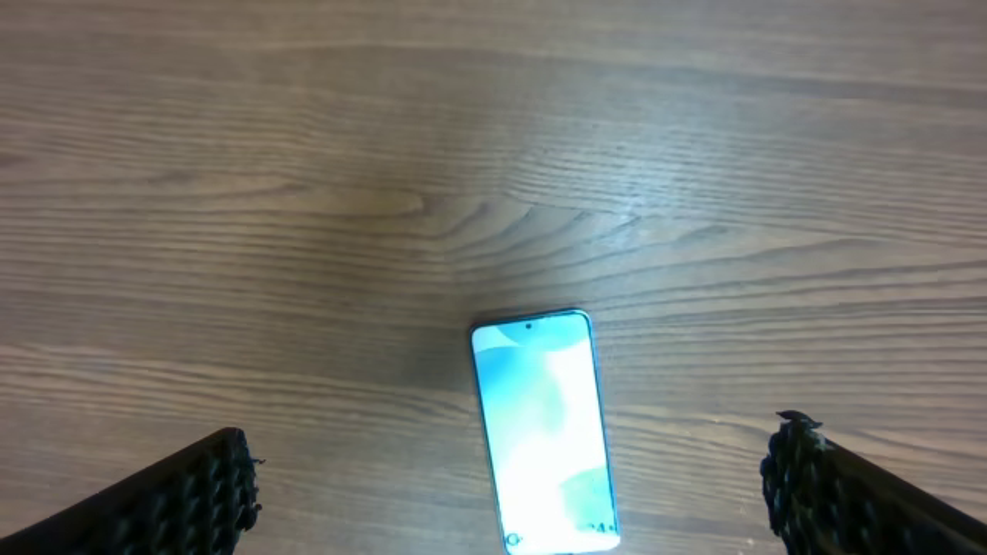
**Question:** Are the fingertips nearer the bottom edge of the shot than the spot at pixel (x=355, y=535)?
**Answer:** No.

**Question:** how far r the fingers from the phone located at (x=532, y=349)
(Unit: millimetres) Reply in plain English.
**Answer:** 216 mm in a straight line.

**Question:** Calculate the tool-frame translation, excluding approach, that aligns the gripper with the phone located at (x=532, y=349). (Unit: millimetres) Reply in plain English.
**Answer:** Move 24 mm right and 103 mm down.

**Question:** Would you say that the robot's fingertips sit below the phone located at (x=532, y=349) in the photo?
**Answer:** Yes.

